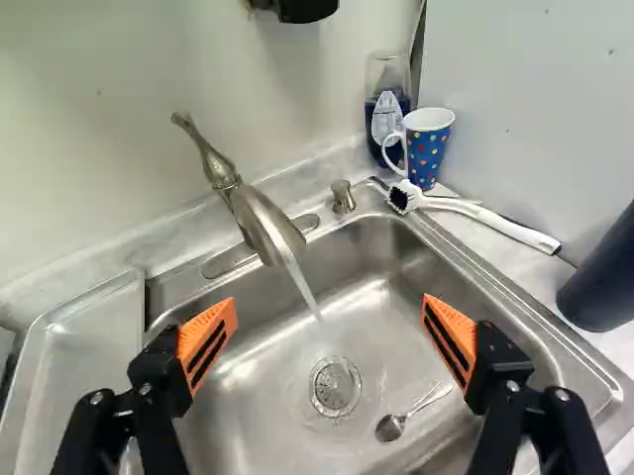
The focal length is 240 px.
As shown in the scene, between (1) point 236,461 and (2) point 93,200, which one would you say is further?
(1) point 236,461

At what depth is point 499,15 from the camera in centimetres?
29.8

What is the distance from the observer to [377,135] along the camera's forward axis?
1.641ft

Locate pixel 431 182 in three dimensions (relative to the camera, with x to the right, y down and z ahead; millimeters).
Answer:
(220, -135, 497)

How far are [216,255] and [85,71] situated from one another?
0.33 m

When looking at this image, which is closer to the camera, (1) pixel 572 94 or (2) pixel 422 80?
(1) pixel 572 94

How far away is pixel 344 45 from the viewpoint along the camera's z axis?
421 millimetres

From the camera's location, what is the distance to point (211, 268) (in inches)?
18.63

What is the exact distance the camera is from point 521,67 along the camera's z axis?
12.00 inches

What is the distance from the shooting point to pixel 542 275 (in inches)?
13.84

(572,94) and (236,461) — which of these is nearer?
(572,94)

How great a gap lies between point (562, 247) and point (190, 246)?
0.67 m

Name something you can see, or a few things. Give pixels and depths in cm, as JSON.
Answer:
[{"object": "spoon", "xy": [391, 427], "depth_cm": 43.6}, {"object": "faucet", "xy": [260, 221], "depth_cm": 24.2}, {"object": "soap bottle", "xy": [386, 113], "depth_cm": 46.0}, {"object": "white brush", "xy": [485, 217], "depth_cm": 41.9}, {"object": "blue cup", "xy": [426, 148], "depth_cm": 43.1}]

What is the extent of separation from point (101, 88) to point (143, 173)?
0.427 ft

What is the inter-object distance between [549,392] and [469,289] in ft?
1.01

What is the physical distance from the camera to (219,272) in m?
0.46

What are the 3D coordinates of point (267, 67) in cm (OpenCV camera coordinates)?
(-9.9, -30.1, 39.5)

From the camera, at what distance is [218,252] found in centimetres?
49.8
